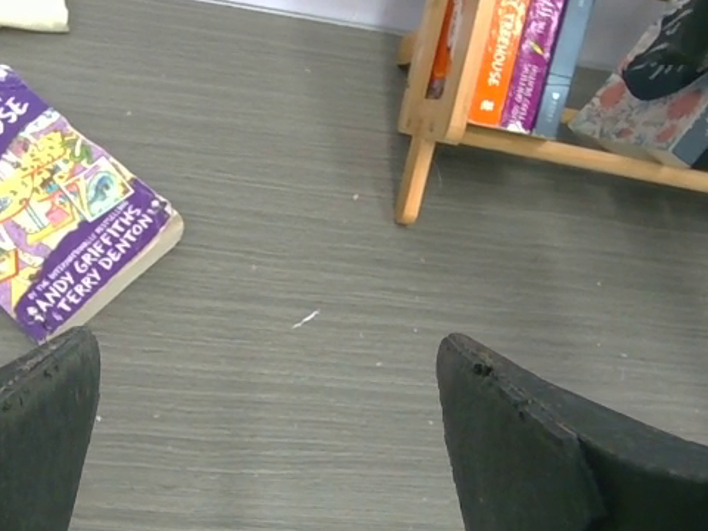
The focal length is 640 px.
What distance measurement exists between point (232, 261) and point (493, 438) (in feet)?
1.244

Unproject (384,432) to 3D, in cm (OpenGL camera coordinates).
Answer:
(1.9, -11.4, -44.0)

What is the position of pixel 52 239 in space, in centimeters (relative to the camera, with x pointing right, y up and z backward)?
(-20.7, 1.8, -41.6)

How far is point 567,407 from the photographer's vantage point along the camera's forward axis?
0.100m

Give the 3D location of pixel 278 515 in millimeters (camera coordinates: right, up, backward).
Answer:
(-48, -156, -393)

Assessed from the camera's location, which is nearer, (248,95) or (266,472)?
(266,472)

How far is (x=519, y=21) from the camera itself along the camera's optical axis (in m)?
0.434

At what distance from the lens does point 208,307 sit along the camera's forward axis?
1.475 ft

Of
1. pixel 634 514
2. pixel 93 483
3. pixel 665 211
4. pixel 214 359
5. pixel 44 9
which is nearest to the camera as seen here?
pixel 634 514

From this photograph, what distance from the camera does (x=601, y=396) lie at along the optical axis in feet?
1.649

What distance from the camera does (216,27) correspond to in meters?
0.593

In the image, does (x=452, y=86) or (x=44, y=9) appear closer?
(x=452, y=86)

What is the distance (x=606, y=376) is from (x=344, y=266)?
0.717 ft

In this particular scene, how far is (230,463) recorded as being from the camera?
0.400m

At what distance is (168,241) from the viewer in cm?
45.0

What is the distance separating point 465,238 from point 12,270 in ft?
1.149

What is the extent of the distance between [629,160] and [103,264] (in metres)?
0.392

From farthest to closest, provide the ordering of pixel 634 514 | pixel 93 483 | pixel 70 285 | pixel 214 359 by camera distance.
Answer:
pixel 214 359
pixel 70 285
pixel 93 483
pixel 634 514

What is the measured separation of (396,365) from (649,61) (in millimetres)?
333

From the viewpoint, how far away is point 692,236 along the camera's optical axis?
2.018ft

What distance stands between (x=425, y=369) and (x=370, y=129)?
22.7 cm

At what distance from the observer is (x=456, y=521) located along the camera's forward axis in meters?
0.424

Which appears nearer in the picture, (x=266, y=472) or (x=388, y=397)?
(x=266, y=472)
